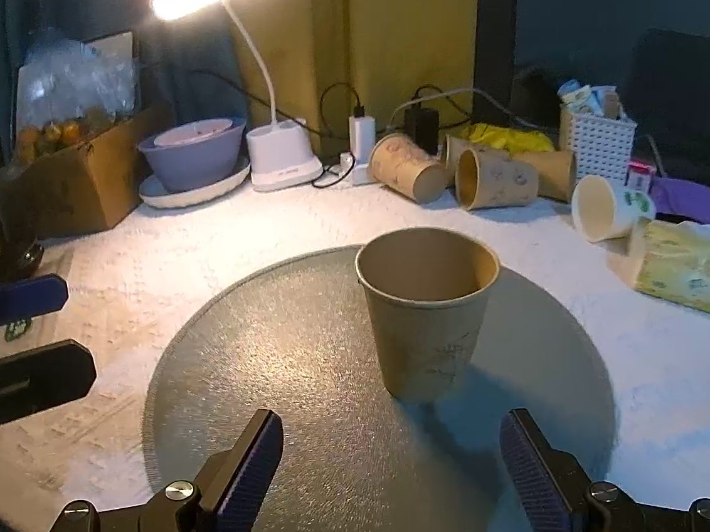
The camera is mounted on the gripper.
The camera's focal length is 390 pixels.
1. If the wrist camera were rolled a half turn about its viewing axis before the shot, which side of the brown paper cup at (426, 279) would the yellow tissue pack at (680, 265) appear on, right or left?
Left
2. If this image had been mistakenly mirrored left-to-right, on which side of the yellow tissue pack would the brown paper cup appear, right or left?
Right
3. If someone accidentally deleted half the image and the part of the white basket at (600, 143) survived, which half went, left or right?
Left
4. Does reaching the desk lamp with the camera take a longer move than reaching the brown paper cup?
Yes
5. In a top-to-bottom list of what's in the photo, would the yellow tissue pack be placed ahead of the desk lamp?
No
